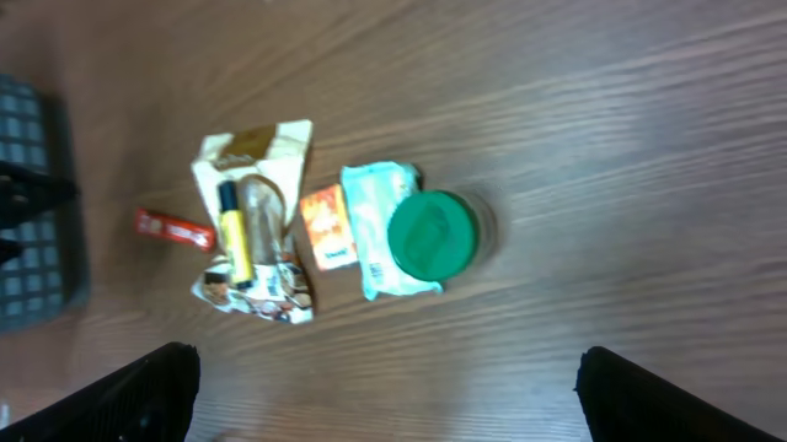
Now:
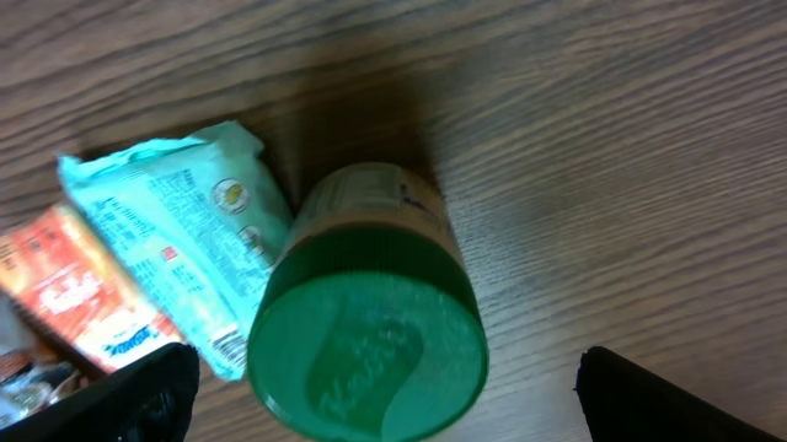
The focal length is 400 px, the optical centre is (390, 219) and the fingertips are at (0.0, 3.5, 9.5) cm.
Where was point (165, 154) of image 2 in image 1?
[382, 168]
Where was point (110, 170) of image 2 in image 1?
[360, 173]
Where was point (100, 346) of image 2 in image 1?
[323, 253]
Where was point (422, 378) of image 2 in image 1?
[447, 245]
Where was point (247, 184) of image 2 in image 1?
[409, 186]
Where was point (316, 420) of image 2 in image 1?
[406, 263]
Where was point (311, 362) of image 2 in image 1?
[409, 231]
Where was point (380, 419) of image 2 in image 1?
[428, 264]
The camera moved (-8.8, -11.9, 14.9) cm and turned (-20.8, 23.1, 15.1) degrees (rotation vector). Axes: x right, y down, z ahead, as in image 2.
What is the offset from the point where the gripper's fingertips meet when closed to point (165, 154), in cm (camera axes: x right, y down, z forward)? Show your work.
Match in image 1: (382, 168)
Lens distortion: small
With the camera's turn undone = (382, 168) rotated by (20.8, -23.1, -15.1) degrees = (157, 20)
Parallax in y = 20 - 154 = -134 px
Pixels from centre = 20 - 219 = -199 px
Depth = (focal length * move down - pixels from centre * move ahead) / parallax = (400 * (-11.9) - (-199) * 14.9) / (-134) = (-4760 - (-2965.1)) / (-134) = -1794.9 / (-134) = 13.4 cm
Right of the camera = (x - centre x) * depth / focal length = (165 - 390) * 13.4 / 400 = -7.5 cm
Down from the camera = (y - centre y) * depth / focal length = (154 - 219) * 13.4 / 400 = -2.2 cm
Offset = (right, down, depth) - fingertips = (-7.5, -2.2, 13.4) - (0.0, 3.5, 9.5) = (-7.5, -5.7, 3.9) cm
Between the fingers? no
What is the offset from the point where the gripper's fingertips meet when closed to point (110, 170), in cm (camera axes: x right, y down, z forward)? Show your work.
Match in image 1: (360, 173)
Lens distortion: small
With the camera's turn undone = (360, 173) rotated by (20.8, -23.1, -15.1) degrees = (130, 31)
Parallax in y = 31 - 170 = -139 px
Pixels from centre = 31 - 219 = -188 px
Depth = (focal length * move down - pixels from centre * move ahead) / parallax = (400 * (-11.9) - (-188) * 14.9) / (-139) = (-4760 - (-2801.2)) / (-139) = -1958.8 / (-139) = 14.1 cm
Right of the camera = (x - centre x) * depth / focal length = (110 - 390) * 14.1 / 400 = -9.9 cm
Down from the camera = (y - centre y) * depth / focal length = (170 - 219) * 14.1 / 400 = -1.7 cm
Offset = (right, down, depth) - fingertips = (-9.9, -1.7, 14.1) - (0.0, 3.5, 9.5) = (-9.9, -5.2, 4.6) cm
Between the fingers? no
